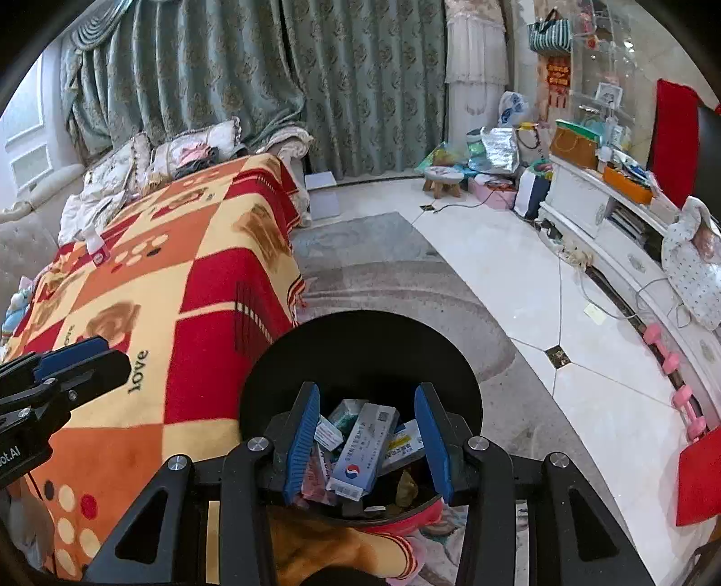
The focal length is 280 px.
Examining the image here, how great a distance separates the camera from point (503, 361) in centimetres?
75.0

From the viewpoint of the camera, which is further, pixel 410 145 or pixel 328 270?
pixel 410 145

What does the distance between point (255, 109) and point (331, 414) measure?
6.248 ft

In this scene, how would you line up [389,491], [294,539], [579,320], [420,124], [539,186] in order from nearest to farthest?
[294,539] → [389,491] → [579,320] → [539,186] → [420,124]

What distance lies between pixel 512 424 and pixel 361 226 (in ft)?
3.752

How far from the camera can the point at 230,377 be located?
21.8cm

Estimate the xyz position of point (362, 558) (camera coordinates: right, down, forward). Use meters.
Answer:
(0.001, 0.228, 0.159)

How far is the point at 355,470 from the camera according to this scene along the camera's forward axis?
26.4cm

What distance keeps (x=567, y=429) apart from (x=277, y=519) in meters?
0.780

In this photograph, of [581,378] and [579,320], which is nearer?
[581,378]

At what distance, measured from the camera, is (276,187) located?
0.747 metres

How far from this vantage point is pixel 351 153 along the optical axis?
77.35 inches

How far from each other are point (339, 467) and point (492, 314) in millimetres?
804

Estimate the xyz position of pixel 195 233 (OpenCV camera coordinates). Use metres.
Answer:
(-0.306, -0.118, 0.446)

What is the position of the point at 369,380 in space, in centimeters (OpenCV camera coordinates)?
(1.1, 10.7, 33.2)

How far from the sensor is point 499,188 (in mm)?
1541

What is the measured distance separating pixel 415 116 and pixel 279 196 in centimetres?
174.4

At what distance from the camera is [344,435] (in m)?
0.331

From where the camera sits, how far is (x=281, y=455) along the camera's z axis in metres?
0.069

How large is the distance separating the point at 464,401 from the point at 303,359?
168 millimetres

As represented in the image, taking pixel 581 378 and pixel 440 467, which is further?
pixel 581 378

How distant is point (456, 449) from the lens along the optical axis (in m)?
0.071

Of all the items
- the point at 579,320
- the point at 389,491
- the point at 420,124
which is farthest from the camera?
the point at 420,124
